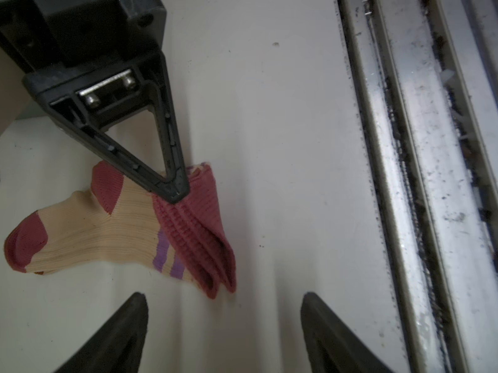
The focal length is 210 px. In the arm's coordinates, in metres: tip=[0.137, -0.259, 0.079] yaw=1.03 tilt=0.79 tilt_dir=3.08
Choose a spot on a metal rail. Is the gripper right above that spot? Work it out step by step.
Metal rail: at (411, 193)
Spot straight below the gripper: (262, 277)
Error right in the image ≈ 0.097 m
Error up in the image ≈ 0.052 m
Image right, in the arm's axes = (cos(yaw), sin(yaw)) = (cos(1.03), sin(1.03)) = (0.515, 0.857)
Image up, in the arm's axes = (-sin(yaw), cos(yaw)) = (-0.857, 0.515)
Move = error right · image right + error up · image up = 0.097 · (0.515, 0.857) + 0.052 · (-0.857, 0.515) = (0.005, 0.110) m
New position = tip + move = (0.137, -0.259) + (0.005, 0.110) = (0.142, -0.149) m
Length of the move = √(0.005² + 0.110²) = 0.110 m
Lined up (within 0.02 m)? 0.110 ≥ 0.02, so no
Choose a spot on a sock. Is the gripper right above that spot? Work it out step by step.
Sock: at (108, 235)
Spot straight below the gripper: (262, 277)
Error right in the image ≈ -0.162 m
Error up in the image ≈ 0.030 m
Image right, in the arm's axes = (cos(yaw), sin(yaw)) = (cos(1.03), sin(1.03)) = (0.515, 0.857)
Image up, in the arm's axes = (-sin(yaw), cos(yaw)) = (-0.857, 0.515)
Move = error right · image right + error up · image up = -0.162 · (0.515, 0.857) + 0.030 · (-0.857, 0.515) = (-0.109, -0.123) m
New position = tip + move = (0.137, -0.259) + (-0.109, -0.123) = (0.028, -0.382) m
Length of the move = √((-0.109)² + (-0.123)²) = 0.164 m
Lined up (within 0.02 m)? 0.164 ≥ 0.02, so no
